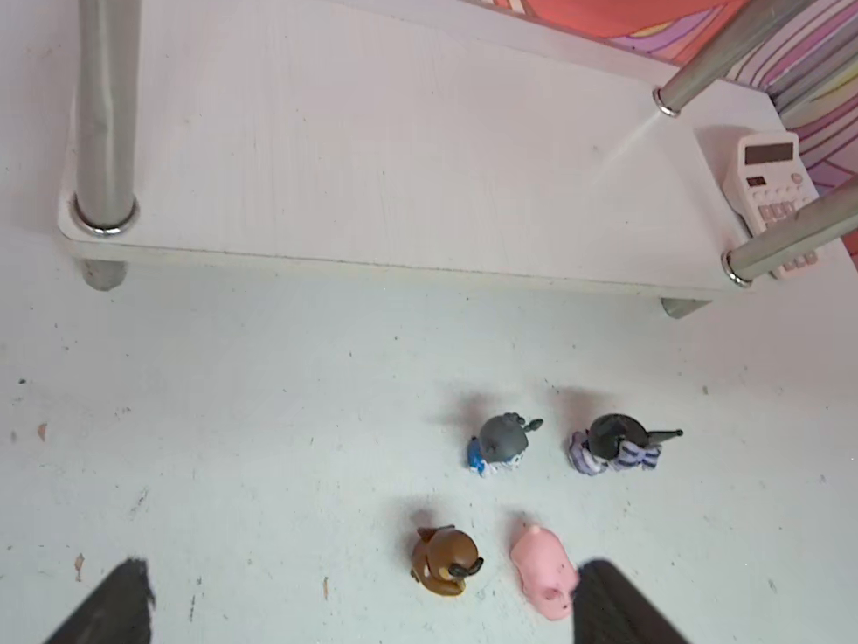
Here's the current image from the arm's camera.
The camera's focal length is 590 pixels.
Would it be a mistake to describe the brown figurine located at (442, 556) as being to the left of the calculator located at (769, 184) in this photo?
no

If the pink pig located at (547, 574) and the calculator located at (769, 184) were accidentally swapped, on which side of the pink pig located at (547, 574) would the calculator located at (769, 184) then be, left or right?
left

Relative to the calculator located at (769, 184), does the brown figurine located at (442, 556) belong to the background or the foreground of the shot?
the foreground

